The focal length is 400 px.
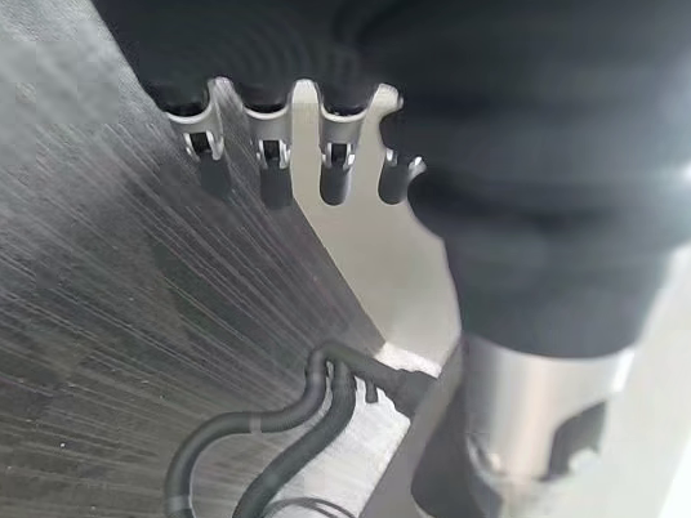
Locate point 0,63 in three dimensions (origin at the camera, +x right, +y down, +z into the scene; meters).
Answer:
(-0.447, -0.252, 0.521)

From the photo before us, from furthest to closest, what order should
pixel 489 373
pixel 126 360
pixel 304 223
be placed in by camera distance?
pixel 304 223 > pixel 126 360 > pixel 489 373

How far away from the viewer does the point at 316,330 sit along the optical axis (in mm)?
1230

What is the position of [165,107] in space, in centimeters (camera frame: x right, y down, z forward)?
(-5.2, -4.4, 11.8)

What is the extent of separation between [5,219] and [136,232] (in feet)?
0.618

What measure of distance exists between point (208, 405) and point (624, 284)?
1032mm

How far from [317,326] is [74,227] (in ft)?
2.400

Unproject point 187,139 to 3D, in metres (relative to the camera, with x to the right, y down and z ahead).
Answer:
(-0.056, -0.042, 0.144)

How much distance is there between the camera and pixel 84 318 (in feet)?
2.226

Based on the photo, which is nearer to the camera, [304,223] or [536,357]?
[536,357]

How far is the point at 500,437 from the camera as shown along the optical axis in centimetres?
7.2

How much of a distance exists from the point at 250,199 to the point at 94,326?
406mm

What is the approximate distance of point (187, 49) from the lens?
7.6 cm

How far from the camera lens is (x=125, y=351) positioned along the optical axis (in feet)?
2.463

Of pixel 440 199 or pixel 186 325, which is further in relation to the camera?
pixel 186 325

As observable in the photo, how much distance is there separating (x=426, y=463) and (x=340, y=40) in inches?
15.51

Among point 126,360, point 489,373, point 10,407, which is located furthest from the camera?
point 126,360

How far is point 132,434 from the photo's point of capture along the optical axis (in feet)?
2.631

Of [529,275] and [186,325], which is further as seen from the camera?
[186,325]

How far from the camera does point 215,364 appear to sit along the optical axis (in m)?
0.937

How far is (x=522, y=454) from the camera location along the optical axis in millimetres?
70

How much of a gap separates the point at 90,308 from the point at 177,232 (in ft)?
0.674

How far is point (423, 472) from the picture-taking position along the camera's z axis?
371 millimetres
